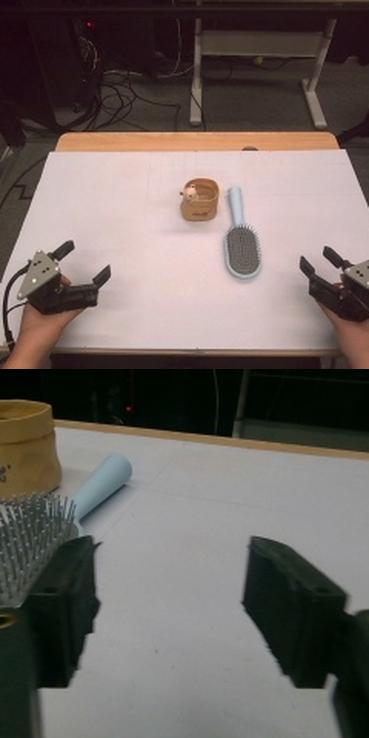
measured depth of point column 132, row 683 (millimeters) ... 157
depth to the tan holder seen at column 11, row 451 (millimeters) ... 256
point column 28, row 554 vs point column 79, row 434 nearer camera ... point column 28, row 554
